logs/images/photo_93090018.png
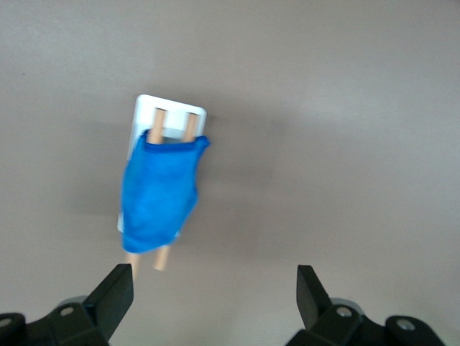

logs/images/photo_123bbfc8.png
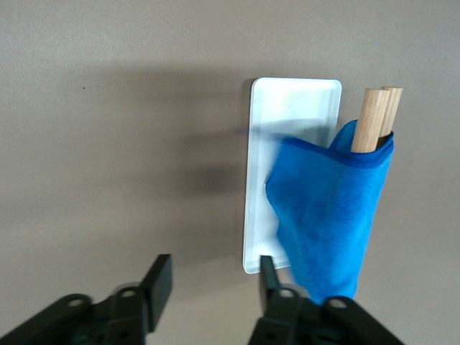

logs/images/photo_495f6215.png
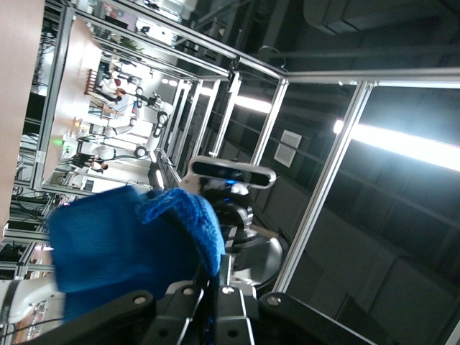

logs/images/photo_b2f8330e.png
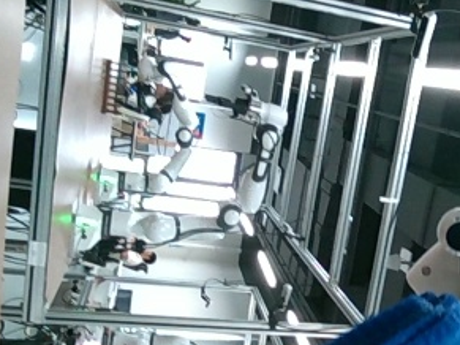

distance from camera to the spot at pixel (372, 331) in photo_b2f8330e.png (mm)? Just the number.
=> 174
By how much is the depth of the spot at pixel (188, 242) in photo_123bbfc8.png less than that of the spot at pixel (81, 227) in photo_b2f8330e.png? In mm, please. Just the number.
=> 2208
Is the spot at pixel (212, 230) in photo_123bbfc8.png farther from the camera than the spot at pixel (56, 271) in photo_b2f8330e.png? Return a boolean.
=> false
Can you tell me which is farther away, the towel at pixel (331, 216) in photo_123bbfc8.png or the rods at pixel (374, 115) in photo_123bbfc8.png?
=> towel
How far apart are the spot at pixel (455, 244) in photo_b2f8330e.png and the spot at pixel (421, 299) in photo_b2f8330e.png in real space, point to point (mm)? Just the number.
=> 184
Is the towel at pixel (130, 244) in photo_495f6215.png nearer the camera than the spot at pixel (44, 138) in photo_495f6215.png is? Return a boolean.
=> true
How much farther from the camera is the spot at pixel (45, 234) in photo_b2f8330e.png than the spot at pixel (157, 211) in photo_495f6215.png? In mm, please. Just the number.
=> 1808
